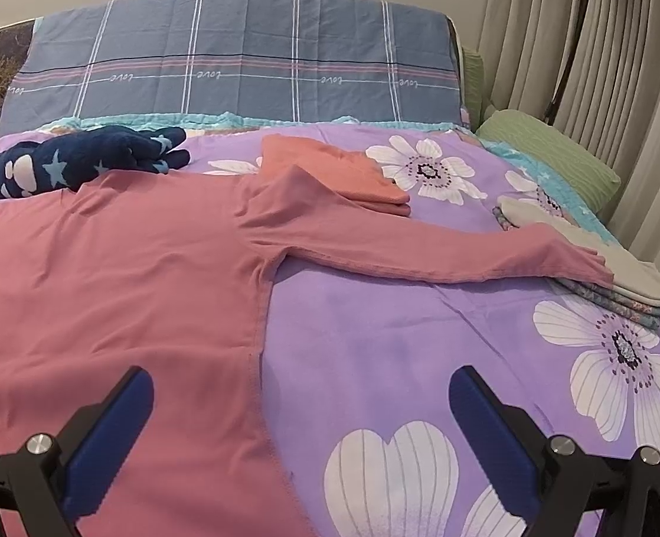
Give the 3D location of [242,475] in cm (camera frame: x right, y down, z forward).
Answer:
(-4.9, 12.2, 18.4)

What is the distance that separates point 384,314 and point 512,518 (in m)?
0.19

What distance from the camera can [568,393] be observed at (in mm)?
237

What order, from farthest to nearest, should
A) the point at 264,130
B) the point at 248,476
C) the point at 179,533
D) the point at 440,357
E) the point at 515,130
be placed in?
the point at 515,130 → the point at 264,130 → the point at 440,357 → the point at 248,476 → the point at 179,533

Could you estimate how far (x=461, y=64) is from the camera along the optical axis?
3.647 feet

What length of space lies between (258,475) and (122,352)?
127 mm

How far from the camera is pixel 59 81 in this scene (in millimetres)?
728

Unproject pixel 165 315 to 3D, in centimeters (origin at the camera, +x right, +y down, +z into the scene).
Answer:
(-13.1, 3.8, 26.8)

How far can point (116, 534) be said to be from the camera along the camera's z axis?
0.14m

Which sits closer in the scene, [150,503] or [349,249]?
[150,503]

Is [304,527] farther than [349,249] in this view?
No

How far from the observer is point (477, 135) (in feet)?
3.73

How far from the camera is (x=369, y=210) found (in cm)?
42.9

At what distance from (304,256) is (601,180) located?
88.2 cm

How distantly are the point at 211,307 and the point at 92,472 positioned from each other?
0.740 feet

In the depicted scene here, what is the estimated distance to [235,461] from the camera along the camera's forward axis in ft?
0.62

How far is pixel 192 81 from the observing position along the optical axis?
2.825 feet

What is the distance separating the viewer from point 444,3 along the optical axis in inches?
46.52

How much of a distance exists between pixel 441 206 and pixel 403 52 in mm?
790

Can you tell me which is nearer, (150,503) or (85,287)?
(150,503)

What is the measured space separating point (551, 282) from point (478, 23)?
1.50 metres

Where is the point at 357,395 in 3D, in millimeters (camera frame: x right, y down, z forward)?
(19, 85, 235)

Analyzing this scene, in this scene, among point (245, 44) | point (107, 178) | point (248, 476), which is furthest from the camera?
point (245, 44)
